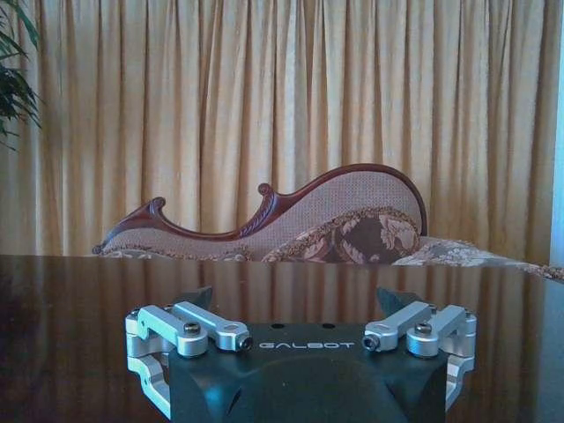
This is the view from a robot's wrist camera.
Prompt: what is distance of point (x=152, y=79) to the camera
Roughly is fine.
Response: 230cm

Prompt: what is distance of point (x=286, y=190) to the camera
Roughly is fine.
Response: 224cm

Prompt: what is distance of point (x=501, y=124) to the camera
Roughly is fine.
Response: 224cm

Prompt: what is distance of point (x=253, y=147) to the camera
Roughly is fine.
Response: 230cm

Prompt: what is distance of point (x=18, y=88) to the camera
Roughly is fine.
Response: 180cm

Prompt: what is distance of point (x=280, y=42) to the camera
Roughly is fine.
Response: 223cm

